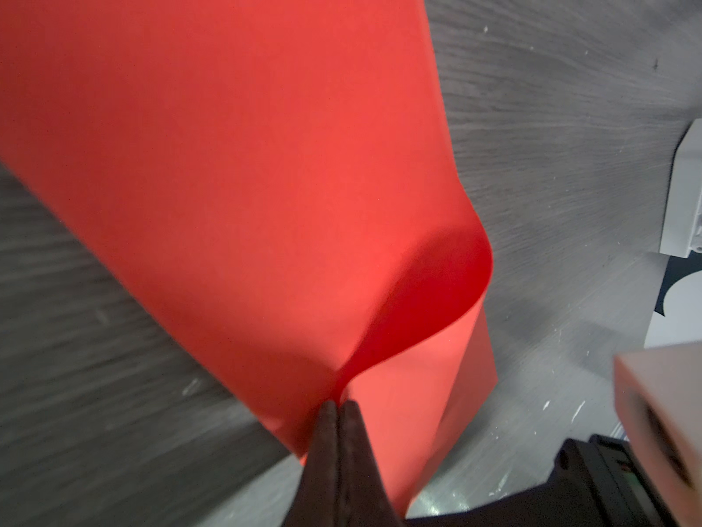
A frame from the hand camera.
Relative to the camera, is the surface at 509,416 nearer than the surface at 370,159?
1. Yes 2. No
Answer: 2. No
How far from the camera would you say the surface at 138,315 is?
1. 118 millimeters 2. 59 millimeters
Answer: 2. 59 millimeters
depth from camera for the surface at 634,33
1. 124 millimeters 2. 85 millimeters 3. 181 millimeters
Answer: 3. 181 millimeters
